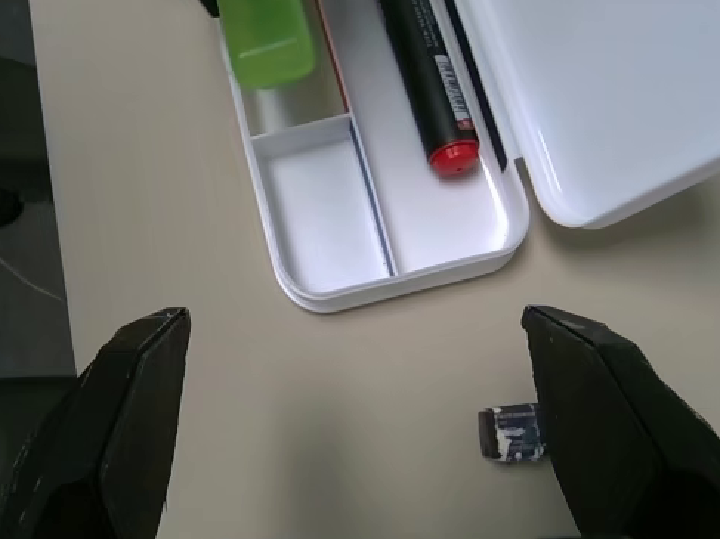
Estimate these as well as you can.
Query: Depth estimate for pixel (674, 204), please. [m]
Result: 0.218
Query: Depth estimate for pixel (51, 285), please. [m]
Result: 1.002
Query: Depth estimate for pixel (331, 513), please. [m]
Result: 0.181
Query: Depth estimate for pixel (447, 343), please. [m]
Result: 0.198
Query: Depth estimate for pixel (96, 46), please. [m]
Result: 0.223
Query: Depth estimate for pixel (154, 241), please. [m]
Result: 0.203
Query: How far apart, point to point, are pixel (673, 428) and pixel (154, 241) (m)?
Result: 0.170
